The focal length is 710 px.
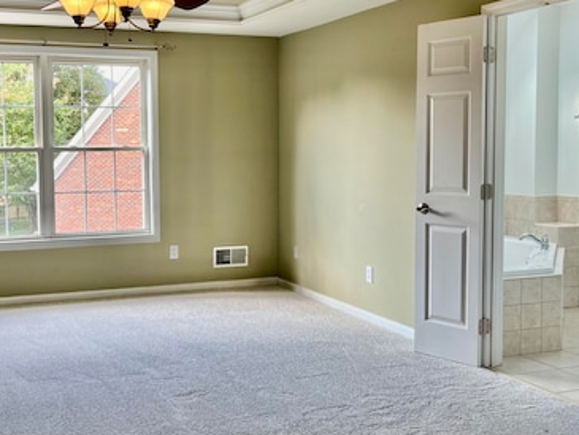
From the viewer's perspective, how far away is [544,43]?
6.47 m

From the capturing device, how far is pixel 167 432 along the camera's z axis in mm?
3336

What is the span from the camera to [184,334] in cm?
504

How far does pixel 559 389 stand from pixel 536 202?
2631mm

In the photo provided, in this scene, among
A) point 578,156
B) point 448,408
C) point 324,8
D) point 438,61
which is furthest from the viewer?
point 578,156

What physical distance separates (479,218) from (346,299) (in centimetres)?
174

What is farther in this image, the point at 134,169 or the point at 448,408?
the point at 134,169

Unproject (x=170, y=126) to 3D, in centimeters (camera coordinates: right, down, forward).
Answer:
(-108, -83, 634)

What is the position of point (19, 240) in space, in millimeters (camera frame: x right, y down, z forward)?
(-2282, 198, 5828)

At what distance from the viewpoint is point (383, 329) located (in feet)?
17.6

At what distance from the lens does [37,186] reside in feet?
19.3

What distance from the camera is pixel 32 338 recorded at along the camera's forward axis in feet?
15.8

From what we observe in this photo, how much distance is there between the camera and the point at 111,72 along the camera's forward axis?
20.1 feet

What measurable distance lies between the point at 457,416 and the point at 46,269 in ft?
12.3

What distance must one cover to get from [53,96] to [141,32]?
0.96m

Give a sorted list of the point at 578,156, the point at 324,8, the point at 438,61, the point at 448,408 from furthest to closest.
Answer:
1. the point at 578,156
2. the point at 324,8
3. the point at 438,61
4. the point at 448,408

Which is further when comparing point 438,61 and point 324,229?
point 324,229

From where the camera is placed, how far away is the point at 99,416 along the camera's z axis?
3.49 meters

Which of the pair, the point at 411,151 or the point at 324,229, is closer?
the point at 411,151

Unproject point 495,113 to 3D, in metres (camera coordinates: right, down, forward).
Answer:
(1.21, -0.62, 4.37)

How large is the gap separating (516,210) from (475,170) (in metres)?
2.38

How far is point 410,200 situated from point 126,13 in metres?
2.56

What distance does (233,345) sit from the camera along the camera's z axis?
4.81m
